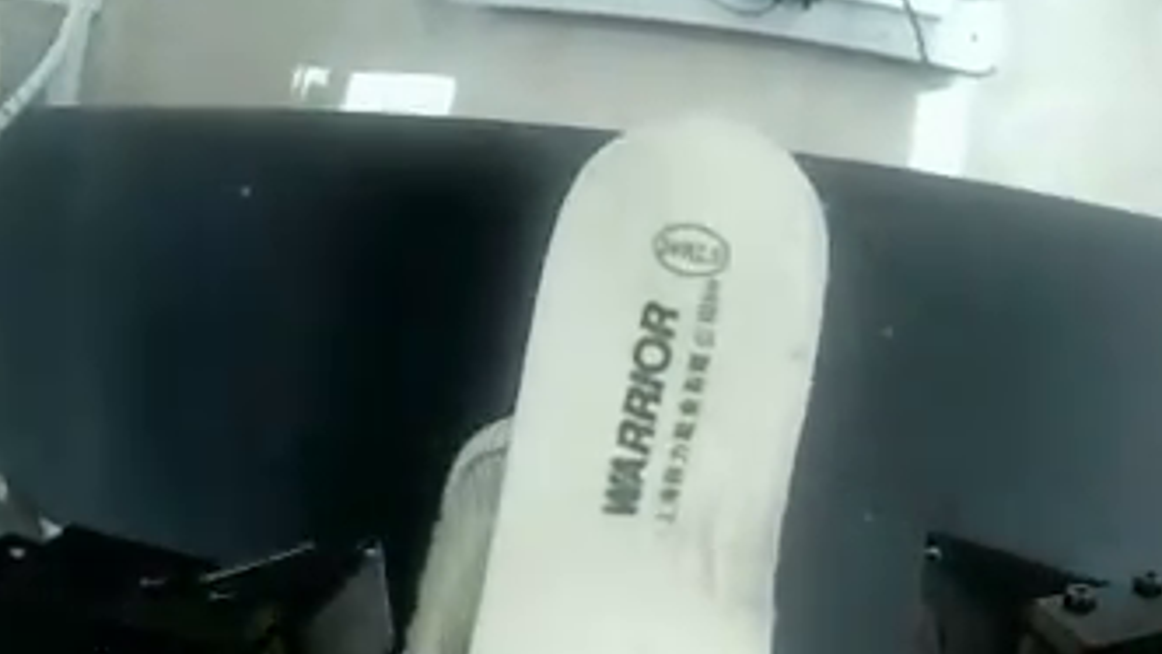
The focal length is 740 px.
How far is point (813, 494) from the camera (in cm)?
32.5
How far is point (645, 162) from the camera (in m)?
0.165
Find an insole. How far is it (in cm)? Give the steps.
Pixel: (684, 278)
Edge pixels: (498, 504), (776, 542)
Size in the image = sqrt((776 - 498)^2 + (542 - 504)^2) = 281 px
Actual size ≈ 6.8 cm
Distance = focal length * actual size / size in the image = 740 * 6.8 / 281 = 17.9 cm
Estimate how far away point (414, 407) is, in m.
0.331
